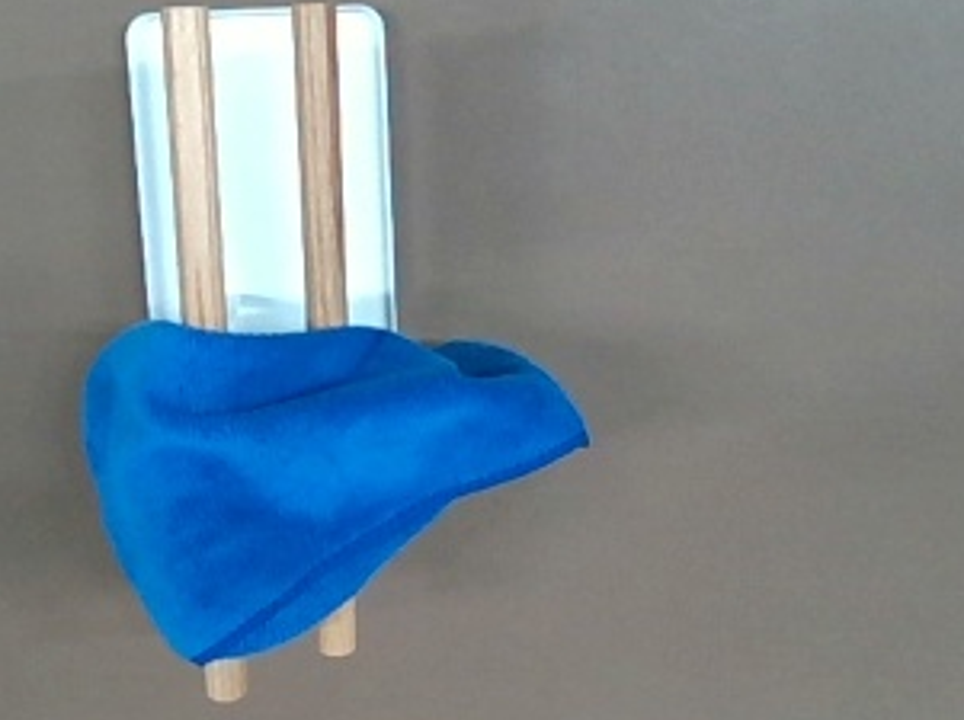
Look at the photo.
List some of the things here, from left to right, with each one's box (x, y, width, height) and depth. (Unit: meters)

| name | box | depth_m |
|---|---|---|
| blue cloth | [83, 323, 503, 339] | 0.413 |
| white plastic tray | [128, 6, 269, 327] | 0.470 |
| wooden stick | [163, 6, 84, 698] | 0.381 |
| wooden stick | [291, 3, 64, 656] | 0.408 |

